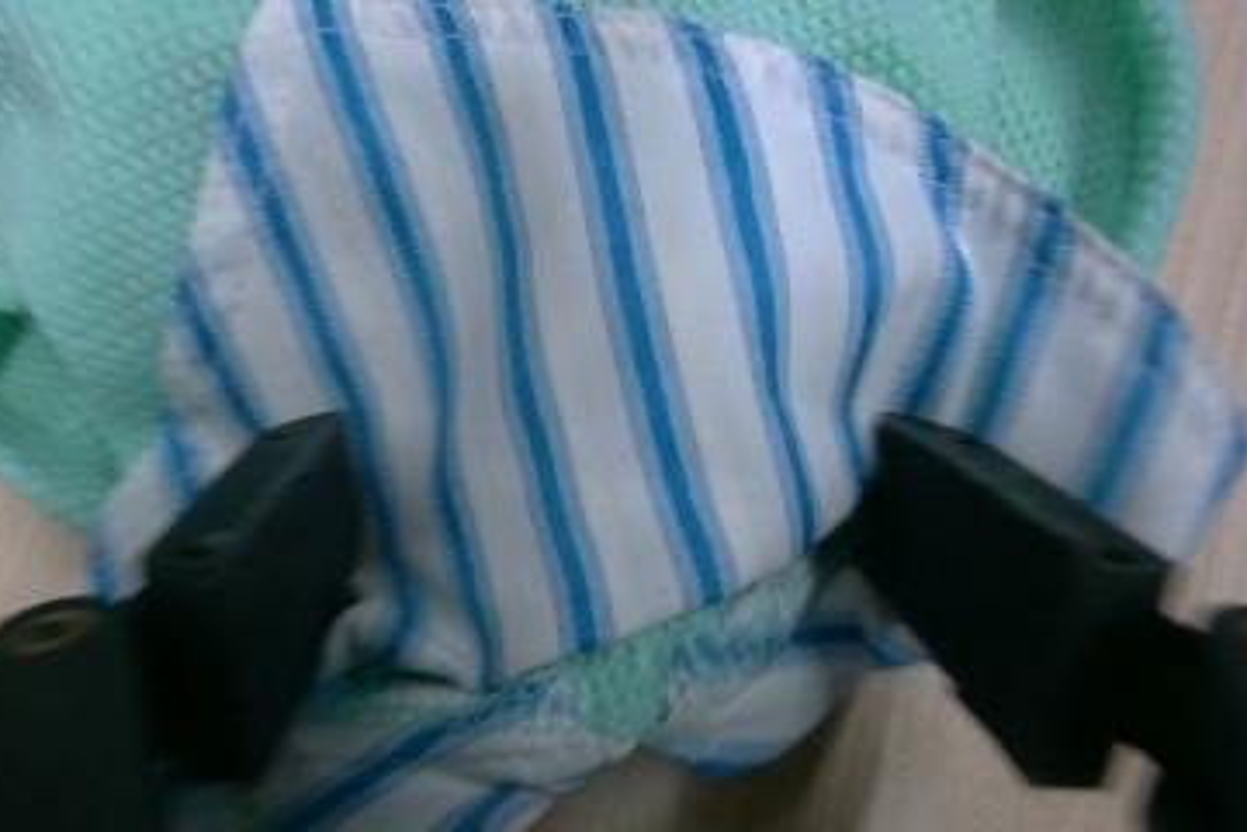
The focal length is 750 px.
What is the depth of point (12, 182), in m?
0.090
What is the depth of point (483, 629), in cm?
8.4
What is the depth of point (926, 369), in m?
0.083
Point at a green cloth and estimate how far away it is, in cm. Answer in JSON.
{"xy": [32, 109], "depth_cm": 8.7}
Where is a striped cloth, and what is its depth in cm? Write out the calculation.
Location: (590, 240)
Edges: (174, 414), (1241, 414)
Size in the image = 1241 - 174 = 1067 px
Real size: about 11.5 cm
Distance from the camera = focal length * real size / size in the image = 750 * 11.5 / 1067 = 8.1 cm
